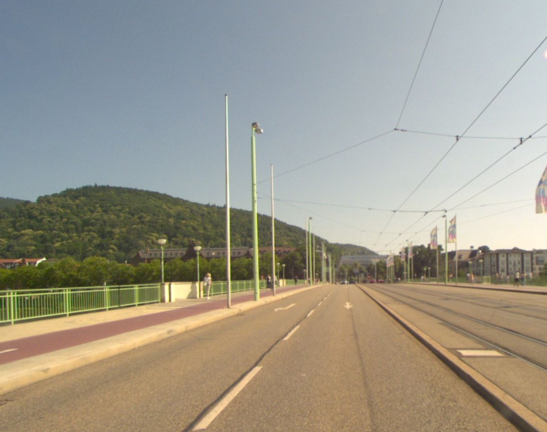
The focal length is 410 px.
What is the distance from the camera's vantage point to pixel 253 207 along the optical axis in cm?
2576

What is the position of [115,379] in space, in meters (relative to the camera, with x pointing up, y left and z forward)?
(-2.84, 2.67, 7.28)

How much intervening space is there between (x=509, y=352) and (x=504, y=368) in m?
1.54

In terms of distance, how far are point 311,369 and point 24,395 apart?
4.38m

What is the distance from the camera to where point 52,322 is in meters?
15.2

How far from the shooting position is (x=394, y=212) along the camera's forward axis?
79.8 feet

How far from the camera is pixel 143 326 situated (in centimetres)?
1368

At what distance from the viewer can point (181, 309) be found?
19926 millimetres

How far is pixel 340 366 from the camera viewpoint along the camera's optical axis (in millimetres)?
6996

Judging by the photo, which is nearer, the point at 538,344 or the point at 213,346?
the point at 538,344

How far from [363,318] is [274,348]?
641 centimetres

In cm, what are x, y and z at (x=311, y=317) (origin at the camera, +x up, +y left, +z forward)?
(-407, -157, 1604)

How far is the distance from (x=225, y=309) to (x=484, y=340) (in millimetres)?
13134

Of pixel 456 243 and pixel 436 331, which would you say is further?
pixel 456 243

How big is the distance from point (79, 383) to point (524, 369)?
7405 mm

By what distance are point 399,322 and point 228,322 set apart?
6.93 meters

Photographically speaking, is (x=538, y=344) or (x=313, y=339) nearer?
(x=538, y=344)

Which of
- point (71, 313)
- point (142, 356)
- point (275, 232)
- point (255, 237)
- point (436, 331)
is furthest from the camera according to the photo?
point (275, 232)

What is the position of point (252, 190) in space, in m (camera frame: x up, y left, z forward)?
(1.46, 1.01, 25.73)

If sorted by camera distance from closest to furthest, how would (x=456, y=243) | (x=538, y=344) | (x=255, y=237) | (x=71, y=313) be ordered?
(x=538, y=344) < (x=71, y=313) < (x=255, y=237) < (x=456, y=243)

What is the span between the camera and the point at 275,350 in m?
9.04

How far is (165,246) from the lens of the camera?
23.8 metres

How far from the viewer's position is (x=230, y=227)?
65.4ft
